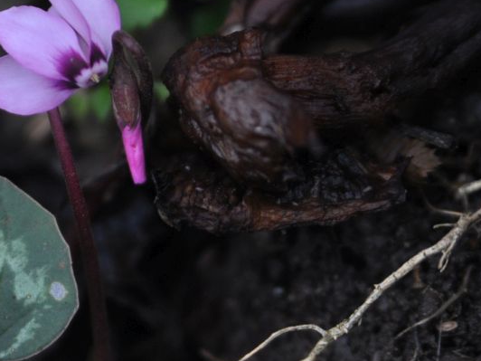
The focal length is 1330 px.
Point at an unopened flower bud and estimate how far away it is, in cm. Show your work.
Pixel: (130, 98)
Endpoints: (125, 32), (137, 184)
Size in pixels = sqrt((137 - 125)**2 + (184 - 32)**2) = 152 px
Real size ~ 1.7 cm
Distance from the camera = focal length * real size / size in pixels = 1330 * 1.7 / 152 = 14.9 cm
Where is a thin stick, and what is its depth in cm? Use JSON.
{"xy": [448, 237], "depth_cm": 15.3}
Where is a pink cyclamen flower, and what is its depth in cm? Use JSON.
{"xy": [56, 51], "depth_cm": 15.6}
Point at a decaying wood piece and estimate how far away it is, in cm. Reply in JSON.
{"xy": [321, 86], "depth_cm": 15.3}
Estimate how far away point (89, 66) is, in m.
0.159
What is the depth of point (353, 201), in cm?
15.2
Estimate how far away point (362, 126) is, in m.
0.156
